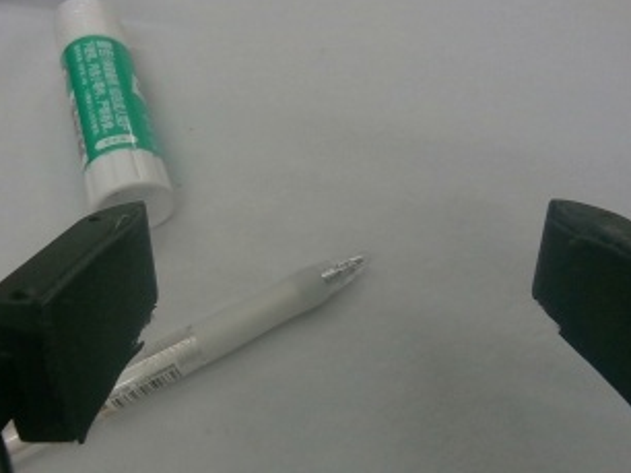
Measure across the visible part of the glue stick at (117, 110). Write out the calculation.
Real span ≈ 2.3 cm
Edges: (73, 119), (144, 106)
Apparent span = √((144 − 73)² + (119 − 106)²) = 72 px
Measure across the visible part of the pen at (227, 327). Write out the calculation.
Real span ≈ 1.2 cm
Edges: (219, 311), (238, 347)
Apparent span = √((238 − 219)² + (347 − 311)²) = 41 px
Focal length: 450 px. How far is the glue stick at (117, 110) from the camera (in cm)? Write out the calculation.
Depth = focal length × real span ÷ apparent span = 450 × 2.3 ÷ 72 = 14.4 cm
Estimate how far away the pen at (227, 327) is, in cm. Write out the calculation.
Depth = focal length × real span ÷ apparent span = 450 × 1.2 ÷ 41 = 13.2 cm
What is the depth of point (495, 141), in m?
0.16
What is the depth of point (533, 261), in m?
0.14
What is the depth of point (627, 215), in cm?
14.5
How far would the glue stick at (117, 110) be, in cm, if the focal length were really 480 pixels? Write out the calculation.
Depth = focal length × real span ÷ apparent span = 480 × 2.3 ÷ 72 = 15.3 cm
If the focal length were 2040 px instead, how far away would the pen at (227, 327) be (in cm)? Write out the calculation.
Depth = focal length × real span ÷ apparent span = 2040 × 1.2 ÷ 41 = 59.7 cm
